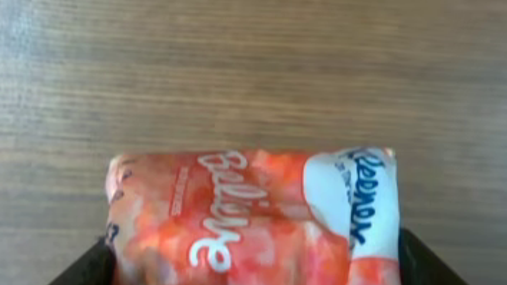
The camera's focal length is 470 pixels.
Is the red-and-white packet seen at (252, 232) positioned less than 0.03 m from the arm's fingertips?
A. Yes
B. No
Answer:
A.
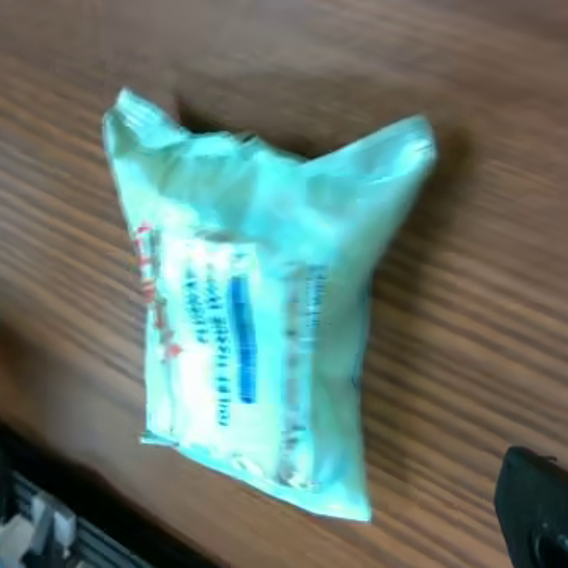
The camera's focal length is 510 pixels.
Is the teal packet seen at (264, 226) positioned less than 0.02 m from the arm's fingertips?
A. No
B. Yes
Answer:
A.
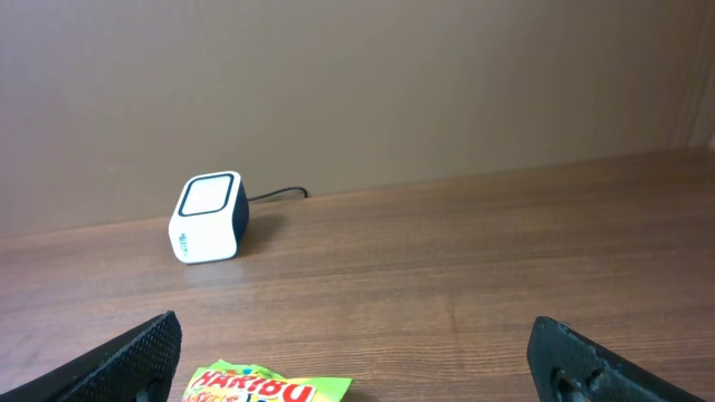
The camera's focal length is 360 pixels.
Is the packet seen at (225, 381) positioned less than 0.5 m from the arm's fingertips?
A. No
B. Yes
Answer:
B.
